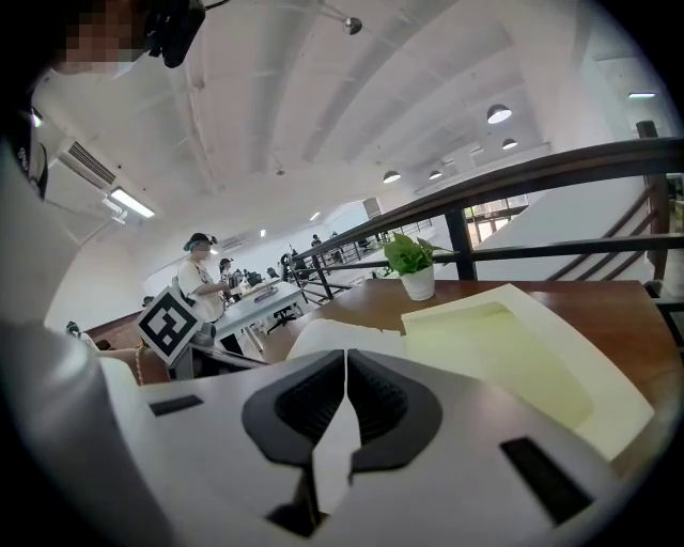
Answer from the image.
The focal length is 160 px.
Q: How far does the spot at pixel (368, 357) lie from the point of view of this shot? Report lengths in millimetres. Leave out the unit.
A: 92
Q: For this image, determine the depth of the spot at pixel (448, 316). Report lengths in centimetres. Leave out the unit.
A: 27.7
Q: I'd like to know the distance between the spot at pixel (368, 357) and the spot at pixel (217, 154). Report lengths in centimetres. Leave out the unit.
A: 381.5
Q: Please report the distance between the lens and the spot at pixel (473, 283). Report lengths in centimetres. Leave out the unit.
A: 40.4
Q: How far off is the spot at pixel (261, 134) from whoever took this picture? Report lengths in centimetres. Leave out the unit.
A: 225.6
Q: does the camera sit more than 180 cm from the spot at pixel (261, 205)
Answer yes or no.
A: yes
